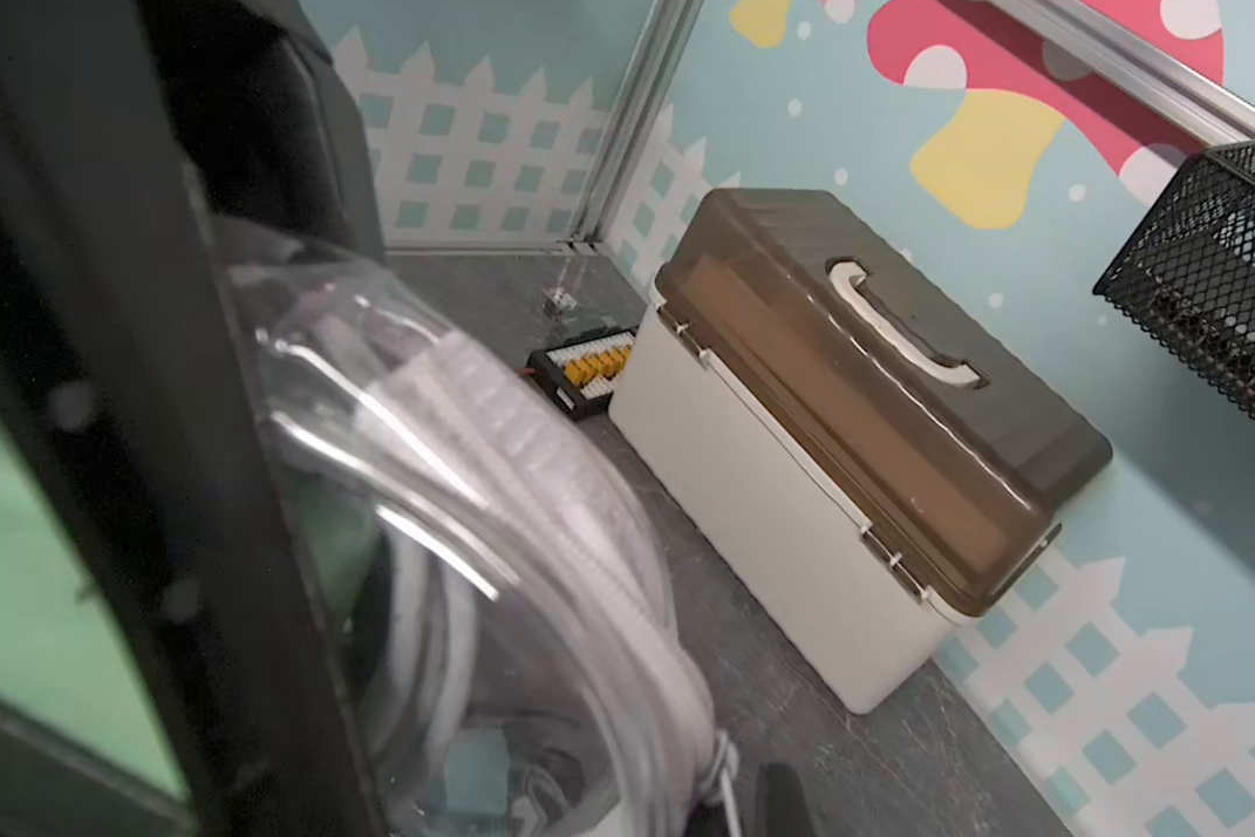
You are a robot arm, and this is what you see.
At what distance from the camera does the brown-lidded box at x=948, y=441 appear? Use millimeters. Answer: about 487 mm
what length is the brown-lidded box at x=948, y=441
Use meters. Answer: about 0.319 m
